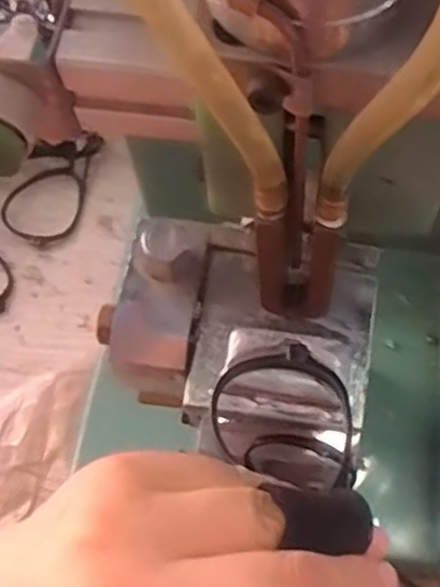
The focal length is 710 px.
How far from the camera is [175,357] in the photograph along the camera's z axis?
0.978 ft

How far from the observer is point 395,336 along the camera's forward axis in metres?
0.45

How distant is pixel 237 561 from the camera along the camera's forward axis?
17.7cm

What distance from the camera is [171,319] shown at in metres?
0.30

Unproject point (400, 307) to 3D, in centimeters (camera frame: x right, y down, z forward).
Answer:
(12.3, 1.0, 46.6)

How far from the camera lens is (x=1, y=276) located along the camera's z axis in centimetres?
56.4

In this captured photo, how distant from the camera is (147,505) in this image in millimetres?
186

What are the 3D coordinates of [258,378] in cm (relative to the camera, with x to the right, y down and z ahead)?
(1.7, 3.5, 28.7)

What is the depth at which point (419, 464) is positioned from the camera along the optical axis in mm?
416

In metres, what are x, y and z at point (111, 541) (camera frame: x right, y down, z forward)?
(-0.026, 0.062, 0.176)

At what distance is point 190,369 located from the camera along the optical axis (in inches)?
11.73

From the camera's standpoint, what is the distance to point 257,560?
0.586 feet
